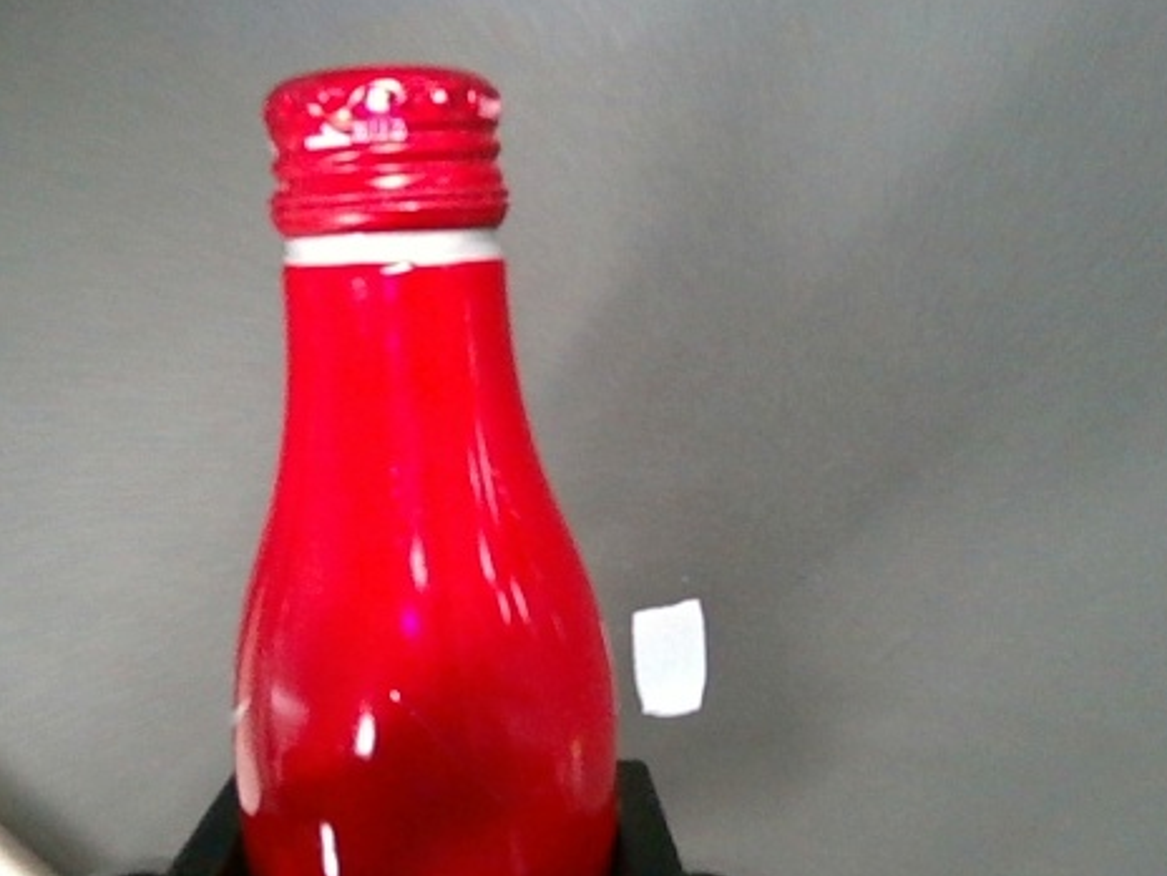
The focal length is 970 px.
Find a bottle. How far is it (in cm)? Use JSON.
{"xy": [421, 680], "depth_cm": 11.1}
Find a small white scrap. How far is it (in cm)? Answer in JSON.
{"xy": [667, 635], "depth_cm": 24.7}
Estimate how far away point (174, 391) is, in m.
0.234
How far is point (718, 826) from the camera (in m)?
0.257
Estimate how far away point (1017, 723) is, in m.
0.253
